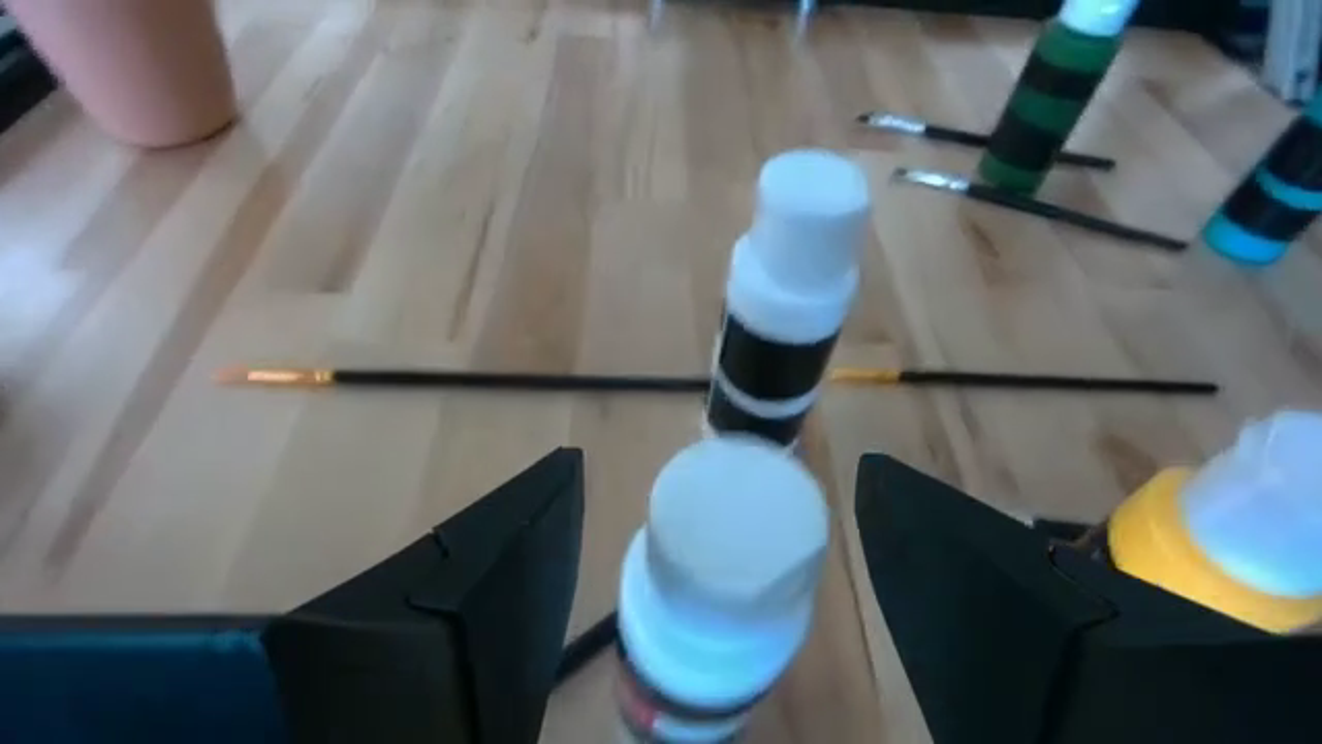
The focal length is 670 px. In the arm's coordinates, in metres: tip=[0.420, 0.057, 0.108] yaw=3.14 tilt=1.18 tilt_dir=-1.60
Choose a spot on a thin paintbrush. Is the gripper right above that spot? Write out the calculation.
Thin paintbrush: at (519, 381)
Where the gripper would land: (727, 494)
Offset right in the image ~ -0.058 m
Offset up in the image ~ 0.105 m
Image right, in the arm's axes = (cos(yaw), sin(yaw)) = (cos(3.14), sin(3.14)) = (-1.000, 0.002)
Image up, in the arm's axes = (-sin(yaw), cos(yaw)) = (-0.002, -1.000)
Move = offset right * image right + offset up * image up = -0.058 * (-1.000, 0.002) + 0.105 * (-0.002, -1.000) = (0.058, -0.105) m
New position = tip + move = (0.420, 0.057) + (0.058, -0.105) = (0.478, -0.048) m
Length of the move = sqrt(0.058**2 + (-0.105)**2) = 0.120 m
Lined up (within 0.02 m)? 0.120 >= 0.02, so no
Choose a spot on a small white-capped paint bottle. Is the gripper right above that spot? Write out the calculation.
Small white-capped paint bottle: at (721, 579)
Where the gripper would land: (727, 494)
Offset right in the image ~ -0.003 m
Offset up in the image ~ -0.019 m
Image right, in the arm's axes = (cos(yaw), sin(yaw)) = (cos(3.14), sin(3.14)) = (-1.000, 0.002)
Image up, in the arm's axes = (-sin(yaw), cos(yaw)) = (-0.002, -1.000)
Move = offset right * image right + offset up * image up = -0.003 * (-1.000, 0.002) + (-0.019) * (-0.002, -1.000) = (0.003, 0.019) m
New position = tip + move = (0.420, 0.057) + (0.003, 0.019) = (0.423, 0.076) m
Length of the move = sqrt(0.003**2 + 0.019**2) = 0.019 m
Lined up (within 0.02 m)? 0.019 < 0.02, so yes
